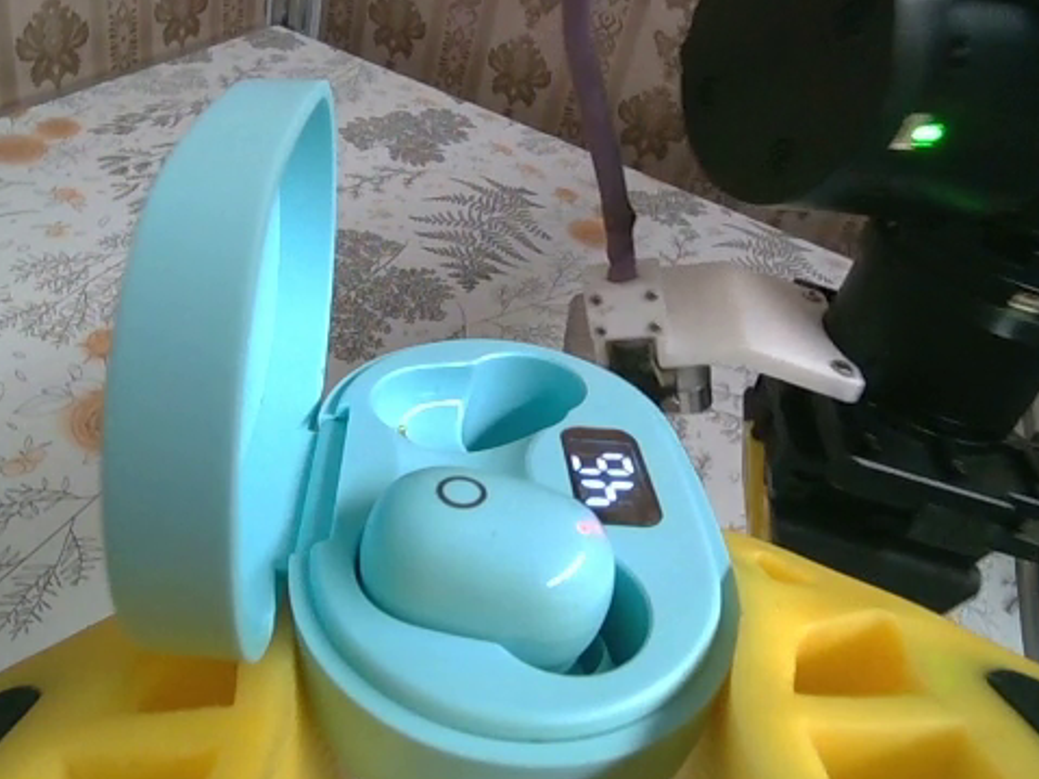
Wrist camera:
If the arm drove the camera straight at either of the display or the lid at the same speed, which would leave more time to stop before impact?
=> the display
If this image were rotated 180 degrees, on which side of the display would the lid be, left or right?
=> right
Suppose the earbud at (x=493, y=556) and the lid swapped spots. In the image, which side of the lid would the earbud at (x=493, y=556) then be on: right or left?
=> left
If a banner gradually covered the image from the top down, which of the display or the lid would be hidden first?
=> the lid
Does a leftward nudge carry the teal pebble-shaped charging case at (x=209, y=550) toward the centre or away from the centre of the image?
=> away from the centre
